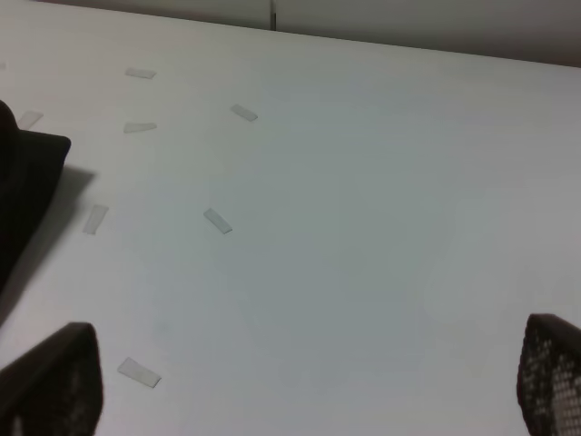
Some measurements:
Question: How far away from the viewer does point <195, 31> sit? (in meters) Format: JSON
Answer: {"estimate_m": 0.675}

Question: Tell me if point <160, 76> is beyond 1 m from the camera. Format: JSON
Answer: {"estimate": false}

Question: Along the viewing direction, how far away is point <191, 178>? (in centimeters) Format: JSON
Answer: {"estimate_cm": 50.2}

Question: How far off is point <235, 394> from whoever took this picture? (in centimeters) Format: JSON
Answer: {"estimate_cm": 36.5}

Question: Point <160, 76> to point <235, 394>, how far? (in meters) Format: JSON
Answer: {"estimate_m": 0.380}

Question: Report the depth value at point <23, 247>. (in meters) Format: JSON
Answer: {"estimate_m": 0.420}

